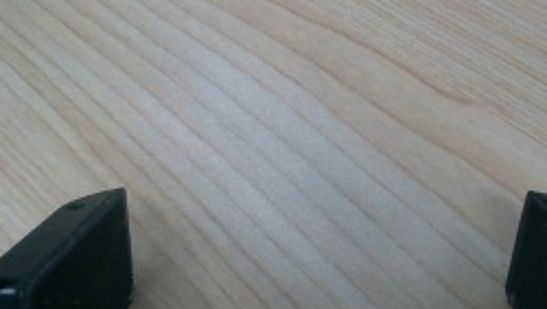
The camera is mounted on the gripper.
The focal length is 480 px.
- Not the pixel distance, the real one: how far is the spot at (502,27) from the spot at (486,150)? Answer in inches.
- Roughly 1.7 in in a straight line.
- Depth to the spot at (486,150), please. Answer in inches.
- 4.7 in.
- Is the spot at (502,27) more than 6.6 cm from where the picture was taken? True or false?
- True
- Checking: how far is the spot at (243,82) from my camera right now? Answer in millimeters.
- It's 131 mm away.
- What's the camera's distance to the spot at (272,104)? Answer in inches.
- Approximately 5.0 in.
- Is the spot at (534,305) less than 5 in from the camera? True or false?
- True
